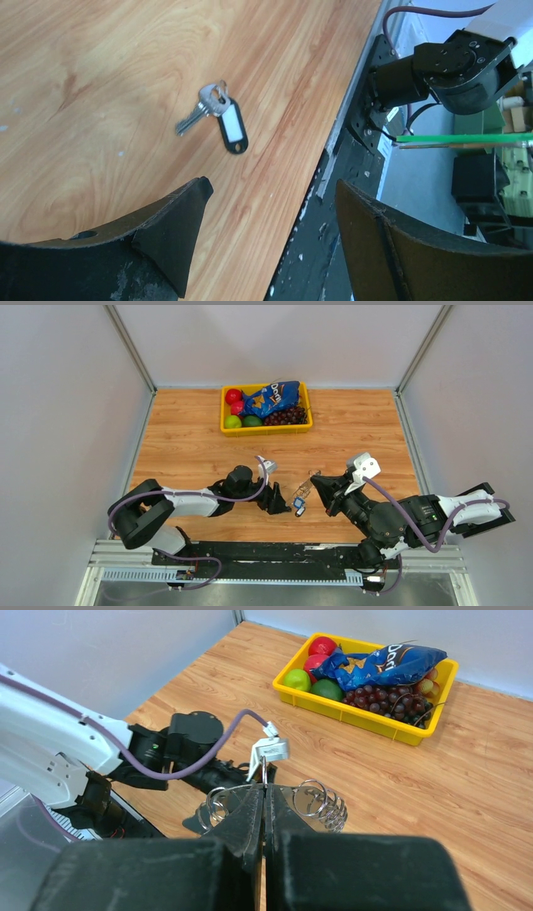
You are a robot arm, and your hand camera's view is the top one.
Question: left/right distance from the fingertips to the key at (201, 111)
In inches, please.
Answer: Left: 2 in.

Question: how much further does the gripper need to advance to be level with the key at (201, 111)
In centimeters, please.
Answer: 7 cm.

